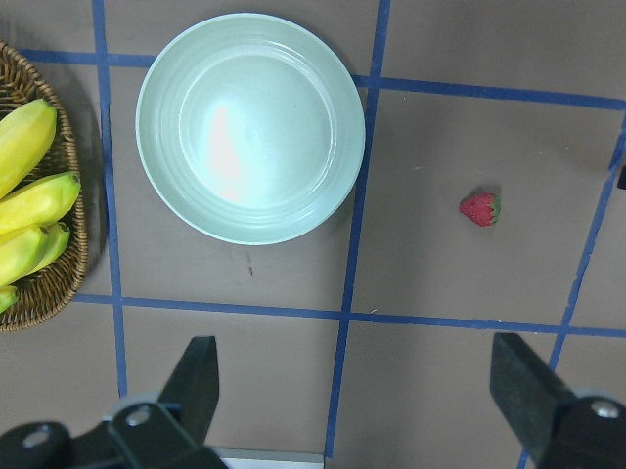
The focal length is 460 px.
Are the gripper's fingertips right or left of the small red green-capped strawberry located at (481,207) from this viewpoint?

left

Quick one: in the image, is the plate located at (250,122) right of the small red green-capped strawberry located at (481,207) or left of it?

left

Given the small red green-capped strawberry located at (481,207), is the plate located at (250,122) down or up from it in the picture?

up

